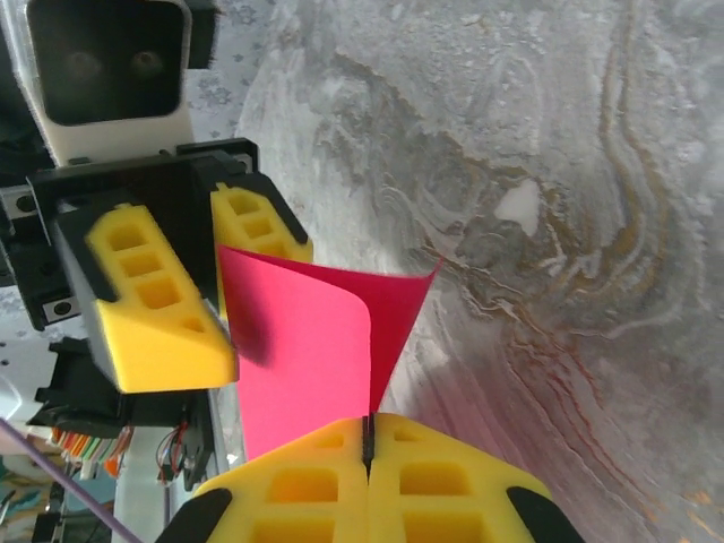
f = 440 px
### Find the left/right offset of the paper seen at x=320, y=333 relative to the tips of the gripper.
left: 11 mm

### which way in the cam pic up or down so the jaws face the paper
a) down b) up
b

### How far must the end effector move forward until its tips are level with the paper?
a) 5 mm b) 42 mm c) 11 mm d) 21 mm
d

